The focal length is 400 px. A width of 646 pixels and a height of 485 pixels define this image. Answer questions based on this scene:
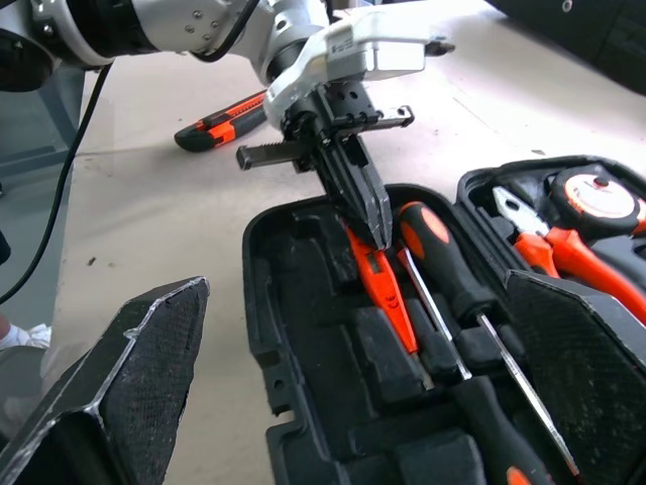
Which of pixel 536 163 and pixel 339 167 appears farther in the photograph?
pixel 536 163

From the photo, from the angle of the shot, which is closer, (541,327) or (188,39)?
(541,327)

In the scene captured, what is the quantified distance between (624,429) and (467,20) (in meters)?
0.683

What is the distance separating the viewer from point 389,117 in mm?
248

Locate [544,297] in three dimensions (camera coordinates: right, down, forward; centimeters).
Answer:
(4.7, 1.1, 8.3)

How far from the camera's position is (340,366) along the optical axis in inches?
7.93

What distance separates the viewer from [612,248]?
240mm

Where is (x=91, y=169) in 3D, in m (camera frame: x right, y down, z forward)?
(-0.195, -0.063, 0.338)

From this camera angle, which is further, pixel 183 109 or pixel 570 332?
pixel 183 109

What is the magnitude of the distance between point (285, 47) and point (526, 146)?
247 millimetres

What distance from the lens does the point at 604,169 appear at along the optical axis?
11.28 inches

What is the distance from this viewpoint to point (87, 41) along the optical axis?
247 millimetres

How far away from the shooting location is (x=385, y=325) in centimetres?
20.7

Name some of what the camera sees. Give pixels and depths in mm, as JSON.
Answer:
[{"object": "utility knife", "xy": [224, 120], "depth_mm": 362}]

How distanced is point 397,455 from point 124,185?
0.922 ft

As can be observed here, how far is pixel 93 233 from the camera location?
284 millimetres

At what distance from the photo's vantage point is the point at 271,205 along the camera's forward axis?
299 millimetres
